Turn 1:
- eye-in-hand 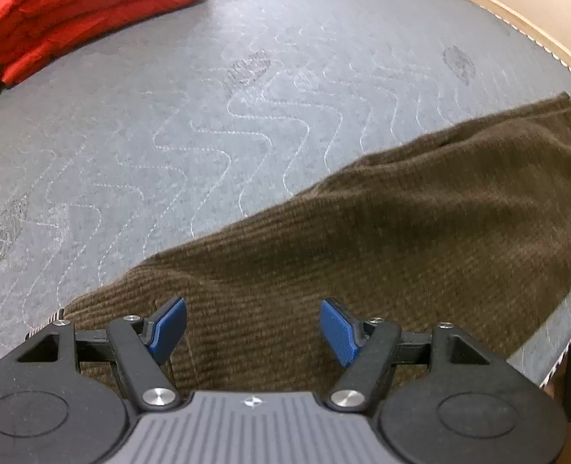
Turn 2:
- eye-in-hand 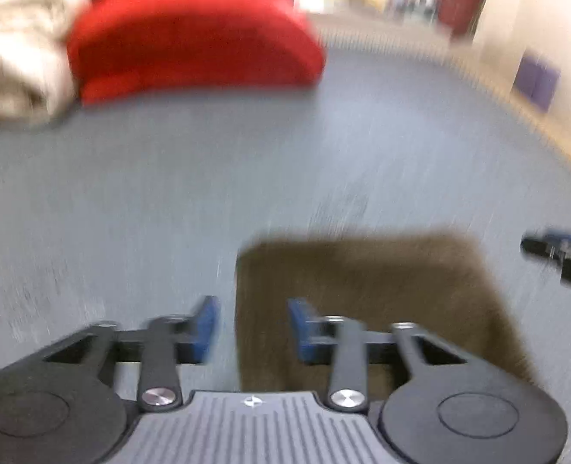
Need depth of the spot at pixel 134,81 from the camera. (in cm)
60.8 cm

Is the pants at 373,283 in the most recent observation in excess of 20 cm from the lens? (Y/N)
Y

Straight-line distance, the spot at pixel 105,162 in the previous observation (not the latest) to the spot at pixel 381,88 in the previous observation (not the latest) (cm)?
39.3 cm

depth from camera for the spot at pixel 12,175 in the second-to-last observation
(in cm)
34.3 cm

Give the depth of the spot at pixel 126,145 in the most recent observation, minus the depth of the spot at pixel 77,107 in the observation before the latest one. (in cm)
9.9 cm

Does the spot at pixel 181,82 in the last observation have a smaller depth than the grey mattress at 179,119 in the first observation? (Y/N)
N

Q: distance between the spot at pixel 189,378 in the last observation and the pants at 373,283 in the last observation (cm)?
19.1 cm

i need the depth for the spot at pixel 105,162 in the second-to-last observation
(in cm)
34.7 cm

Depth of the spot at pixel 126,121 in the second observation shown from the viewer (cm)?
57.1 cm

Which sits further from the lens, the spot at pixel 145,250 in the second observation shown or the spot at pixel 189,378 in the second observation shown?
the spot at pixel 145,250 in the second observation shown

